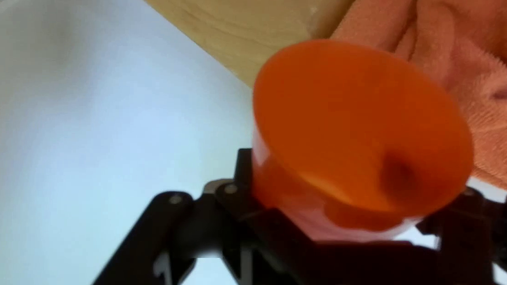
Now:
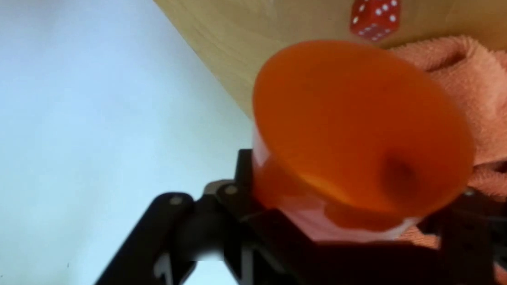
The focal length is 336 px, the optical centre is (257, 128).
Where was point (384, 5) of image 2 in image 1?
out of view
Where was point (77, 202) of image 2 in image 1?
hidden
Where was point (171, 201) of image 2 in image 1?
on the gripper
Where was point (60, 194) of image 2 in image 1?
hidden
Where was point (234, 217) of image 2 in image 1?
on the gripper
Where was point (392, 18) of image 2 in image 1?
out of view
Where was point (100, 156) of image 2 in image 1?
hidden
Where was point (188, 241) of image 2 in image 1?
on the gripper
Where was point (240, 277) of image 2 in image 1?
on the gripper
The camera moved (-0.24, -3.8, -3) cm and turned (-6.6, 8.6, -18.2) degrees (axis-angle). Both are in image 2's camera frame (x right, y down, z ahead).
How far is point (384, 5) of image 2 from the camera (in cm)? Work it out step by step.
Match in image 1: out of view, so can't triangulate
Depth ~ 13.9 cm
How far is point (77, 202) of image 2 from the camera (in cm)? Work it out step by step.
Match in image 1: hidden, so can't triangulate
Depth ~ 51.1 cm
